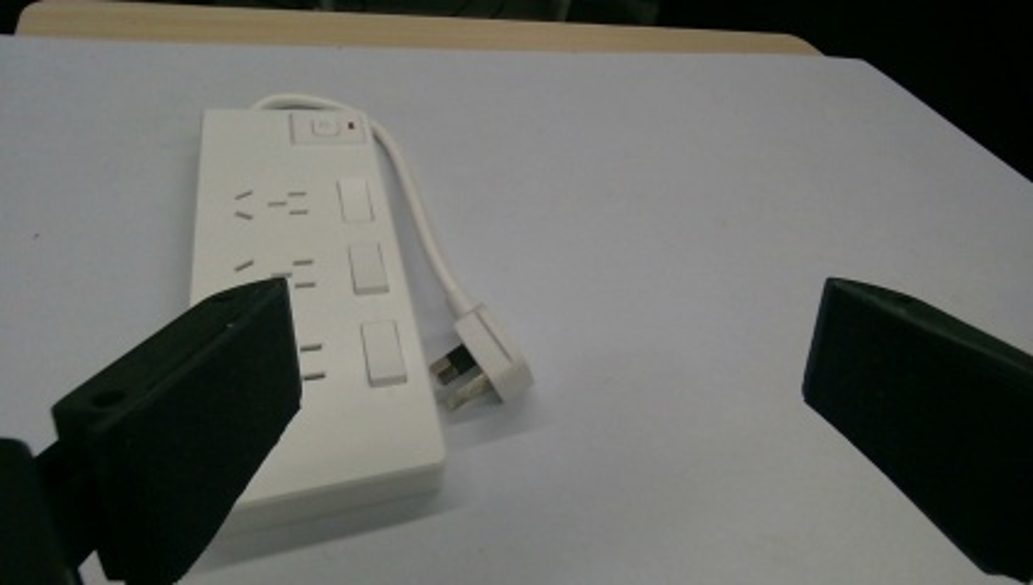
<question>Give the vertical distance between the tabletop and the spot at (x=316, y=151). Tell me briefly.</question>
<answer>It's 2.5 cm up.</answer>
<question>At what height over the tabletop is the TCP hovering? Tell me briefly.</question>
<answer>The drop is 12.4 cm.</answer>
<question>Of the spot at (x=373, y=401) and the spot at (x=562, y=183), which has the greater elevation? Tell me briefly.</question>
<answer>The spot at (x=373, y=401) is higher.</answer>
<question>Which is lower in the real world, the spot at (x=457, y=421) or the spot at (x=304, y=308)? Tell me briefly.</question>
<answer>It's the spot at (x=457, y=421).</answer>
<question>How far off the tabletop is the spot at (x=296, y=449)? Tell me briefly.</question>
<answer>Its height is 2.3 cm.</answer>
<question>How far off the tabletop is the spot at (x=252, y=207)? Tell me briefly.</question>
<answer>It's 2.4 cm up.</answer>
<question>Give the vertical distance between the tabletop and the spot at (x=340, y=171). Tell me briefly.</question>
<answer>It's 2.4 cm up.</answer>
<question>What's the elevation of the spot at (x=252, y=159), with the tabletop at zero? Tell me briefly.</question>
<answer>It's 2.4 cm up.</answer>
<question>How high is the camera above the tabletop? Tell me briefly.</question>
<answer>It's 20.7 cm up.</answer>
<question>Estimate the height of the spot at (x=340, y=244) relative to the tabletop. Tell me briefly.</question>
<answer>It's 2.4 cm up.</answer>
